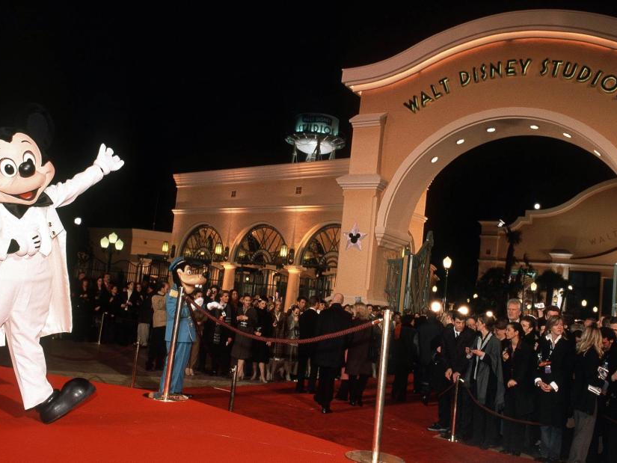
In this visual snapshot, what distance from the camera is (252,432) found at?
5.23m

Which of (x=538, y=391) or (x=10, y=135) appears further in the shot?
(x=538, y=391)

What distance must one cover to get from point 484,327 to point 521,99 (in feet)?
27.1

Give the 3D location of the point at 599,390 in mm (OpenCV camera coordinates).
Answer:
(3445, 1878, 7534)

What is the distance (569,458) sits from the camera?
7702 mm

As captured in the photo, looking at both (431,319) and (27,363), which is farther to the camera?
(431,319)

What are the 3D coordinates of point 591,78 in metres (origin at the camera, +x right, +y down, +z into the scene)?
(6.42, -3.47, 14.45)

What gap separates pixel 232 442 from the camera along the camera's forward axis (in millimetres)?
4809

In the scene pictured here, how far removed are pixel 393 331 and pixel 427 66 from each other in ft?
25.2

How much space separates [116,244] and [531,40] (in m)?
13.6

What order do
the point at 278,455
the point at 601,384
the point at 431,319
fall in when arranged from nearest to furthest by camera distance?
the point at 278,455, the point at 601,384, the point at 431,319

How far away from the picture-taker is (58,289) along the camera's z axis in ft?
17.4

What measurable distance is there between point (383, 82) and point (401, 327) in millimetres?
7220

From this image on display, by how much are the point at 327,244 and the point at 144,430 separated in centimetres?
1881

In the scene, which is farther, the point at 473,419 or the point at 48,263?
the point at 473,419

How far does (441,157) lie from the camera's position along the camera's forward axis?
17.1 meters

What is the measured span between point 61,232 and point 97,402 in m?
1.62

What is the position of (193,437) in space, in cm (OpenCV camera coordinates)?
(-88, 157, 481)

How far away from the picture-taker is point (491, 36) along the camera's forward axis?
15.4 metres

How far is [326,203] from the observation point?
76.4 feet

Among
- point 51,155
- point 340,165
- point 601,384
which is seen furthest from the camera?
point 340,165

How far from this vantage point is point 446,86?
16.3 m

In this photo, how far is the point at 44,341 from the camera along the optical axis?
1536cm
